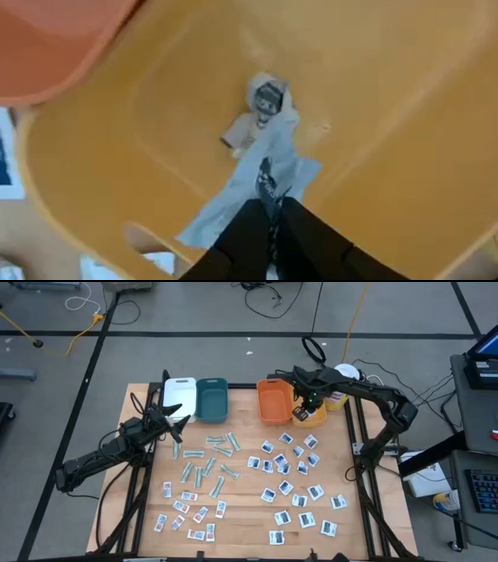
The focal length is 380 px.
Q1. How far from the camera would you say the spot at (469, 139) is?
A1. 168 mm

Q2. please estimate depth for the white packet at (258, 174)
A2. 114 mm

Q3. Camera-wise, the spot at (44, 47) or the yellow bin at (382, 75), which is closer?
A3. The spot at (44, 47)

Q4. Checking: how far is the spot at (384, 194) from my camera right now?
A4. 183 mm

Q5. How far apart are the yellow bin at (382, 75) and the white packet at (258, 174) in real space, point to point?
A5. 108 mm

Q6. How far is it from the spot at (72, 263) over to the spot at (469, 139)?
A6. 207 mm

